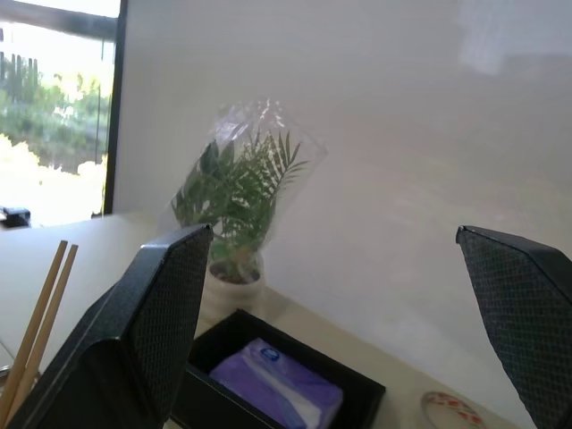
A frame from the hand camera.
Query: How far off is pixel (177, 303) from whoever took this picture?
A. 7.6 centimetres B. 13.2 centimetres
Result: A.
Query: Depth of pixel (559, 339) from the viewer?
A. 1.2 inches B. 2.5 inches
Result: B.
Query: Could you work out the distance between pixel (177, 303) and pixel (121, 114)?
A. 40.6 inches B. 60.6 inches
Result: A.
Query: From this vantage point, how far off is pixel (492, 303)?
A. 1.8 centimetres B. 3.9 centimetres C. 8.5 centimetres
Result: C.
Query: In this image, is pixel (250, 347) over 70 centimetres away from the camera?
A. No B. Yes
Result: A.
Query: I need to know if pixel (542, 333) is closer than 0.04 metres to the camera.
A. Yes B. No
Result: B.
